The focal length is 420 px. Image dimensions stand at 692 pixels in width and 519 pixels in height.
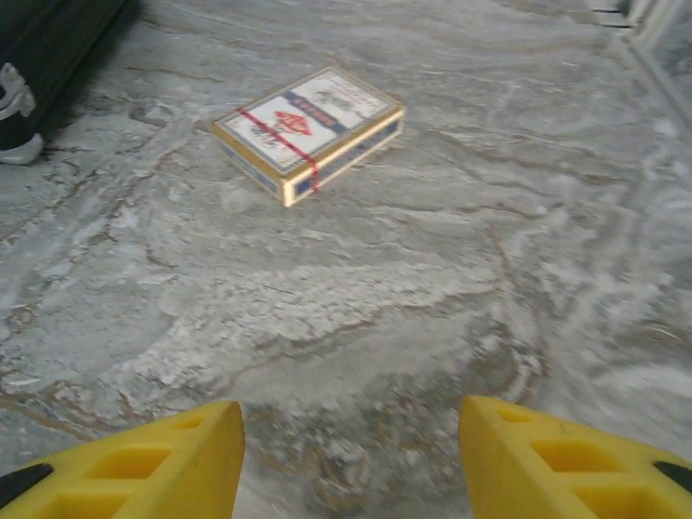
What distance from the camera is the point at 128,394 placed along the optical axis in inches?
5.97

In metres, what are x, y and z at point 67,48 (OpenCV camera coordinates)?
(-0.150, -0.113, 0.223)

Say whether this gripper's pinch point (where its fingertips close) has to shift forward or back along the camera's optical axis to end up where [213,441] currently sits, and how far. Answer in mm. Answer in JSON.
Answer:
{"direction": "back", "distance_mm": 17}

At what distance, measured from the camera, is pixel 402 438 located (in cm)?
14.8

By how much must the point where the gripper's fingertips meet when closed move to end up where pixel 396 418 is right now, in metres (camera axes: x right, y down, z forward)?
(0.017, 0.022, 0.059)

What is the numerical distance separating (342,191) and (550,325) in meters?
0.115

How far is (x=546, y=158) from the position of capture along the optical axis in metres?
0.240

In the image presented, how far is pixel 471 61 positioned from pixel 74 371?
0.982 ft

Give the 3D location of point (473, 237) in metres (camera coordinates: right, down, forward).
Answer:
(0.060, -0.011, 0.203)

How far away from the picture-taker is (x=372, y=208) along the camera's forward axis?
0.211 m

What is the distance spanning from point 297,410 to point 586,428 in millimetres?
102

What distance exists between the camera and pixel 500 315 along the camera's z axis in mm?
179

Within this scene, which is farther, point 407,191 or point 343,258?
point 407,191

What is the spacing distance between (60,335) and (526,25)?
378 mm

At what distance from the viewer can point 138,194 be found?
8.17 inches

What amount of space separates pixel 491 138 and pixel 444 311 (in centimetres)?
12.4

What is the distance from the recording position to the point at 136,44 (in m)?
0.286

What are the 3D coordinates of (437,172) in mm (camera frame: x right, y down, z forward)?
(49, -47, 228)

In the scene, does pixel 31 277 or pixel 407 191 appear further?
pixel 407 191

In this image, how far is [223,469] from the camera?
0.268ft

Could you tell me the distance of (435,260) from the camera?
0.636ft

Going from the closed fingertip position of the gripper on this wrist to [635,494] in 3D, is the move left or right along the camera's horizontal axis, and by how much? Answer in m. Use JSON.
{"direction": "right", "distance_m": 0.039}

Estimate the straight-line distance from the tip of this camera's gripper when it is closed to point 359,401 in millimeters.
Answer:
64

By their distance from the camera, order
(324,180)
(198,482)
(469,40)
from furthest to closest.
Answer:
(469,40)
(324,180)
(198,482)

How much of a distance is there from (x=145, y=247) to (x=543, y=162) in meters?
0.214

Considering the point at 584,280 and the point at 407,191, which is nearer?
the point at 584,280

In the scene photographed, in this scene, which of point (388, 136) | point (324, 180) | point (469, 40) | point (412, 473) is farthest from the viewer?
point (469, 40)
